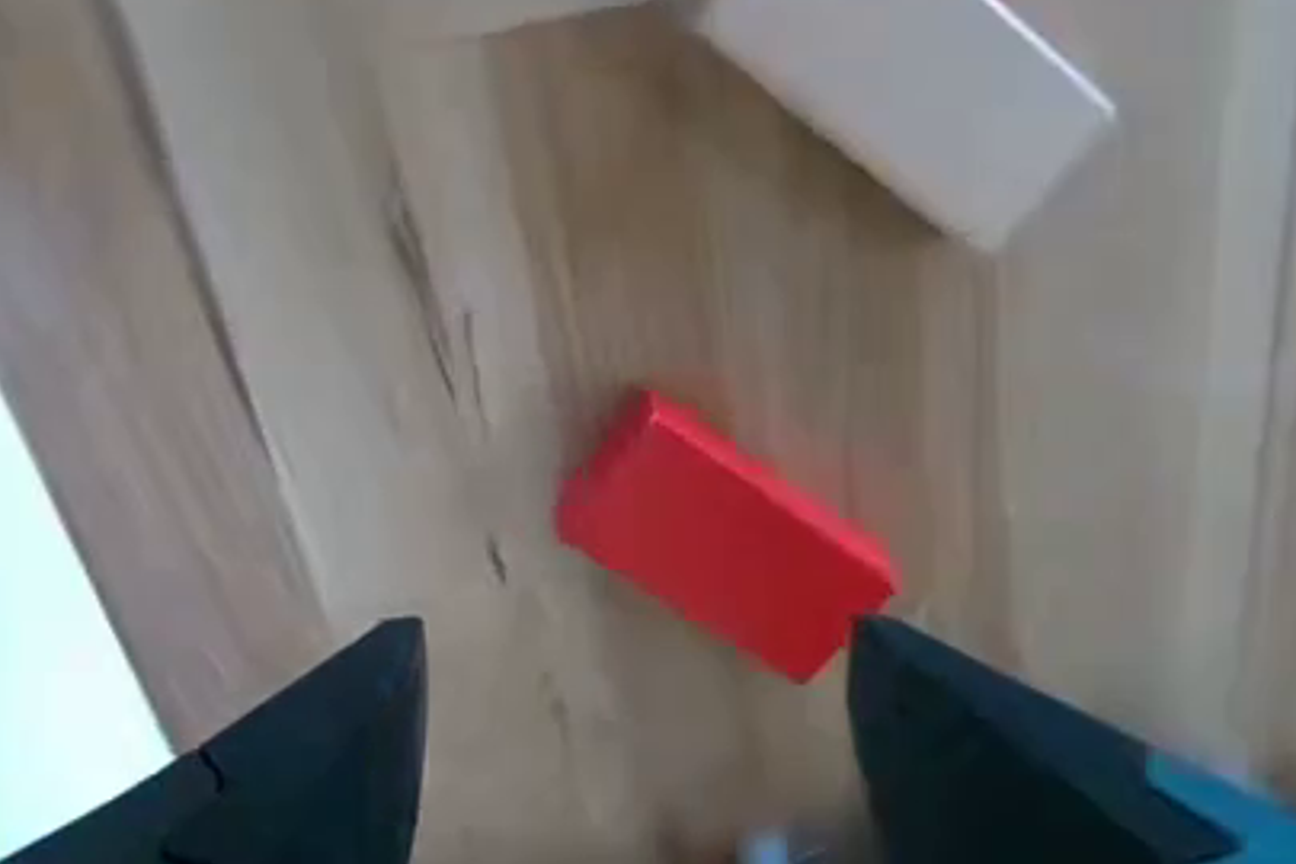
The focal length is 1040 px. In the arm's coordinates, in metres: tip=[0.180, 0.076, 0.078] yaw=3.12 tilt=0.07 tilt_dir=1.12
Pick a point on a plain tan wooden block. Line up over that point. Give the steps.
Plain tan wooden block: pixel (846, 14)
Where the gripper would land: (623, 371)
Gap right in the image ≈ 0.032 m
Gap up in the image ≈ 0.062 m
Image right, in the arm's axes = (cos(yaw), sin(yaw)) = (cos(3.12), sin(3.12)) = (-1.000, 0.022)
Image up, in the arm's axes = (-sin(yaw), cos(yaw)) = (-0.022, -1.000)
Move = gap right × image right + gap up × image up = 0.032 × (-1.000, 0.022) + 0.062 × (-0.022, -1.000) = (-0.033, -0.061) m
Target = tip + move = (0.180, 0.076) + (-0.033, -0.061) = (0.147, 0.015) m
Distance to move = √((-0.033)² + (-0.061)²) = 0.069 m
Already lined up (within 0.02 m)? 0.069 ≥ 0.02, so no
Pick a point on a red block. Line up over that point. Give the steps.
Red block: pixel (692, 523)
Where the gripper would land: (623, 371)
Gap right in the image ≈ 0.014 m
Gap up in the image ≈ -0.026 m
Image right, in the arm's axes = (cos(yaw), sin(yaw)) = (cos(3.12), sin(3.12)) = (-1.000, 0.022)
Image up, in the arm's axes = (-sin(yaw), cos(yaw)) = (-0.022, -1.000)
Move = gap right × image right + gap up × image up = 0.014 × (-1.000, 0.022) + (-0.026) × (-0.022, -1.000) = (-0.013, 0.026) m
Target = tip + move = (0.180, 0.076) + (-0.013, 0.026) = (0.167, 0.102) m
Distance to move = √((-0.013)² + 0.026²) = 0.029 m
Already lined up (within 0.02 m)? 0.029 ≥ 0.02, so no
